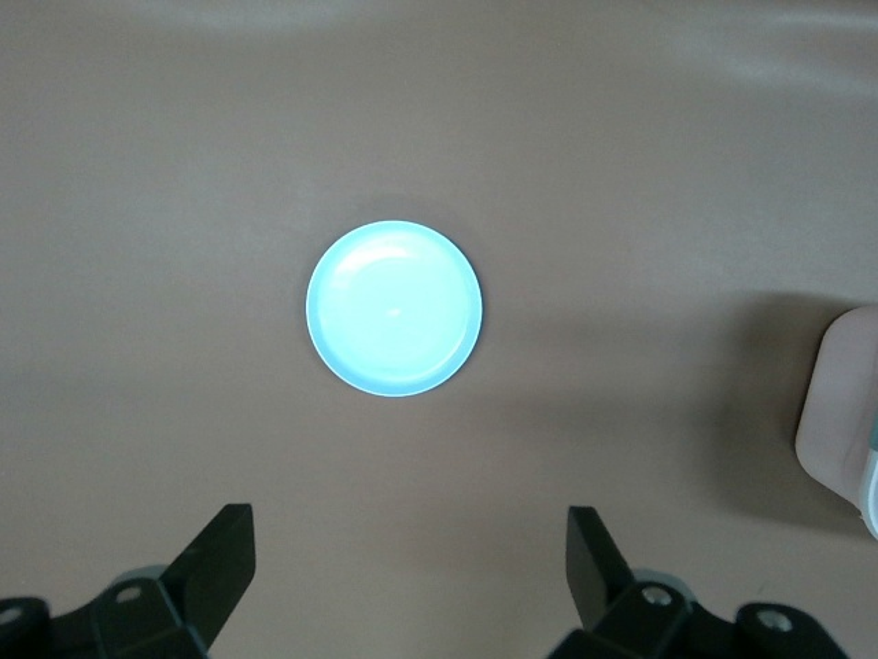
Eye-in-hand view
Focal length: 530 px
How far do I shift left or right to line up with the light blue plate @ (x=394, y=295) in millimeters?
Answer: 43 mm left
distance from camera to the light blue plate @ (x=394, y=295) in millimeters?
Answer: Approximately 574 mm
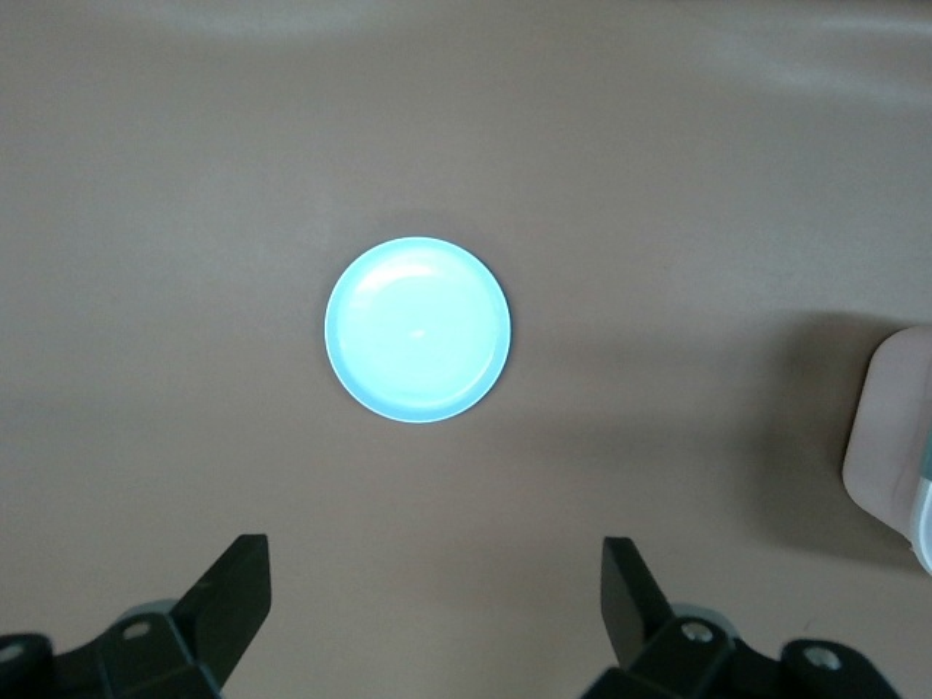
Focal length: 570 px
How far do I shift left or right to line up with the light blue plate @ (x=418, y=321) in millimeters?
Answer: 44 mm left
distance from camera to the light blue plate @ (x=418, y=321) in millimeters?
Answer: Approximately 578 mm
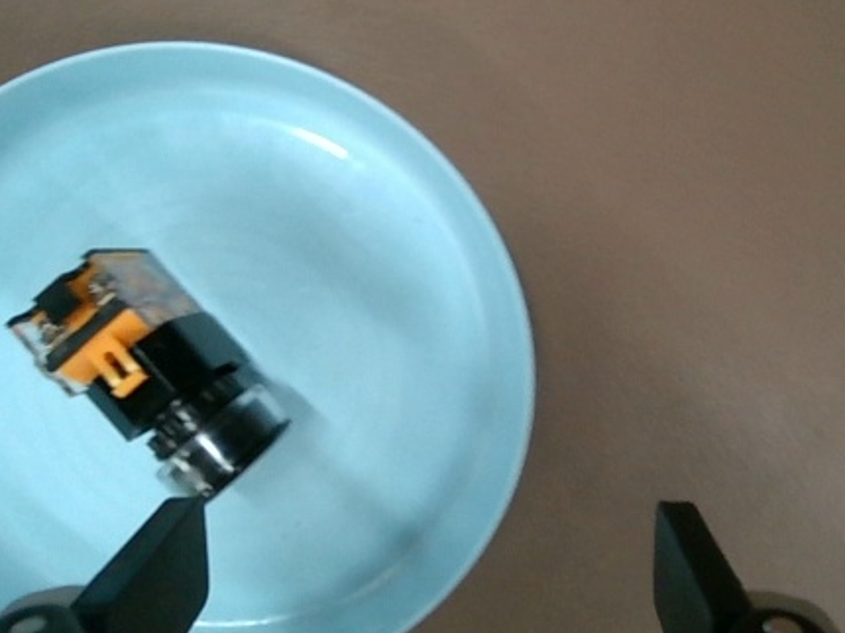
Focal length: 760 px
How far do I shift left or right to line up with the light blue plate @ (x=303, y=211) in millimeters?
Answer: 40 mm left
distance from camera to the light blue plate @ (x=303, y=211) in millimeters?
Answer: Approximately 220 mm
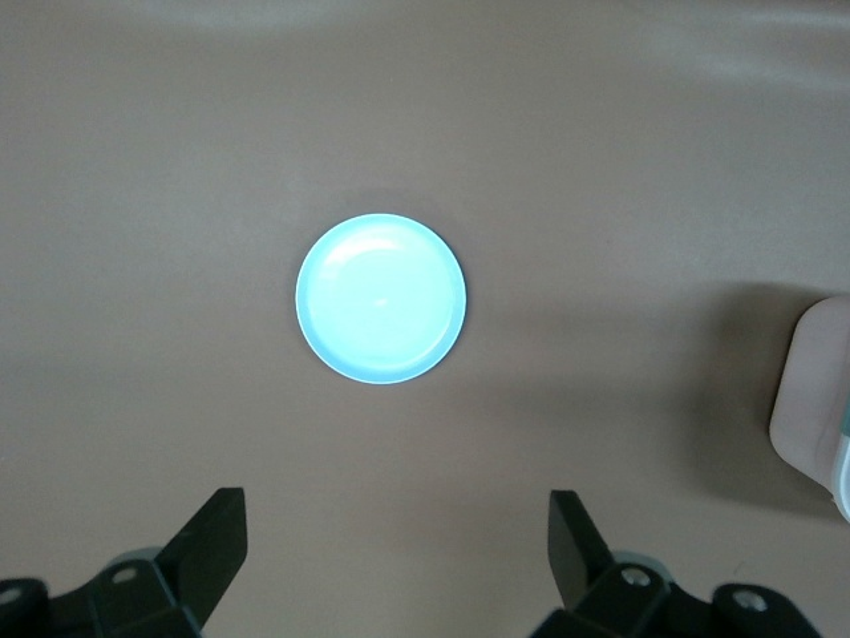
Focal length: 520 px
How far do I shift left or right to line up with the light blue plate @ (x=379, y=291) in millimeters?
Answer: 46 mm left
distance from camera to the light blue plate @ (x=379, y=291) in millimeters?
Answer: Approximately 575 mm
